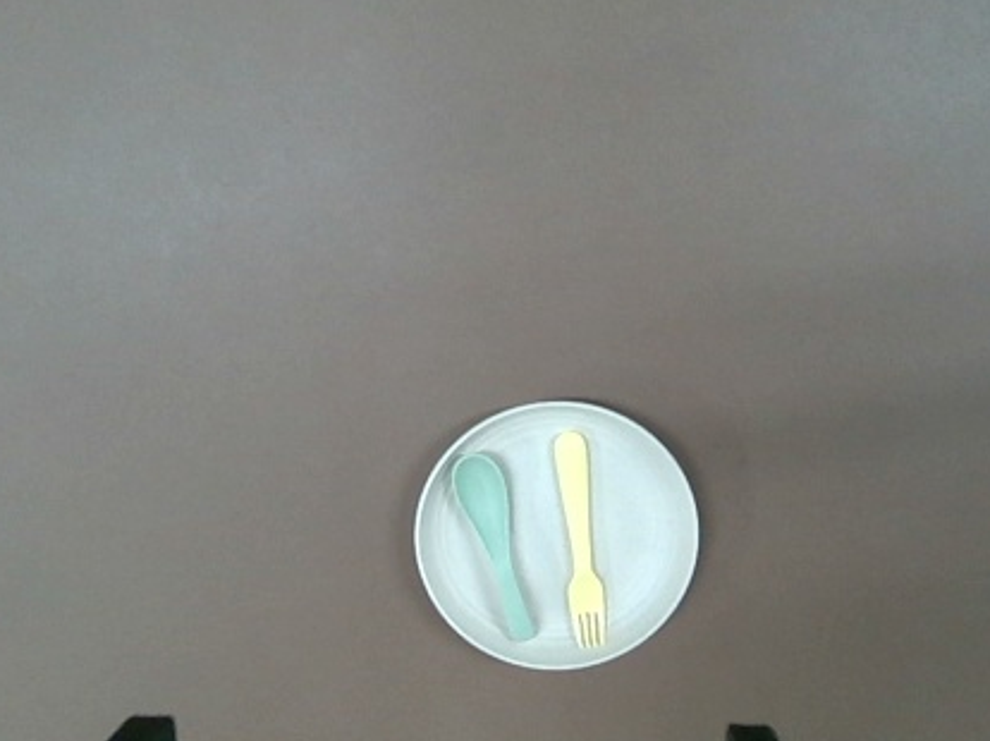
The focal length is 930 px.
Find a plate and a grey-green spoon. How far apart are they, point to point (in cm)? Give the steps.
Plate: at (644, 529), depth: about 66.7 cm
Grey-green spoon: at (481, 488), depth: about 65.7 cm
Offset across the image: about 12.0 cm
Depth offset = 66.7 - 65.7 = 1.0 cm
Total distance = sqrt(offset across the image^2 + depth offset^2) = sqrt(12.0^2 + 1.0^2) = 12.0 cm
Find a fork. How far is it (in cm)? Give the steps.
Pixel: (570, 452)
Edges: (566, 431), (592, 647)
Apparent span = sqrt((592 - 566)^2 + (647 - 431)^2) = 218 px
True span: about 16.2 cm
Distance from the camera = focal length * true span / apparent span = 930 * 16.2 / 218 = 69.1 cm
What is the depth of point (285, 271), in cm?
63.2
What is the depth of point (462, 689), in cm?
69.6
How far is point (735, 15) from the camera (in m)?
0.601
